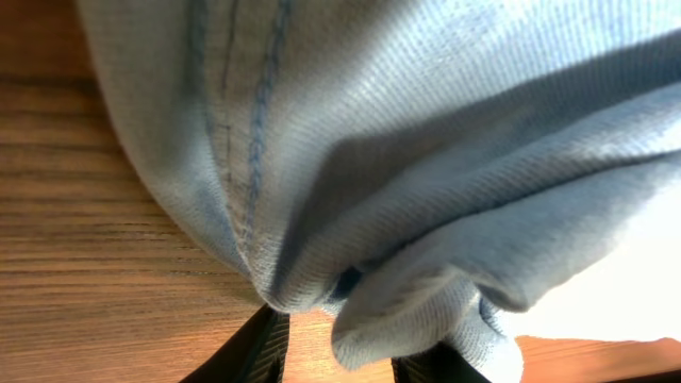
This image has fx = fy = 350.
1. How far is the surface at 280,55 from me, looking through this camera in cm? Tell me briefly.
About 4.3 cm.
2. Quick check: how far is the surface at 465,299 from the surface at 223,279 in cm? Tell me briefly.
About 5.3 cm, straight-line.
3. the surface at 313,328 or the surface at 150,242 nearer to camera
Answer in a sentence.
The surface at 150,242 is nearer the lens.
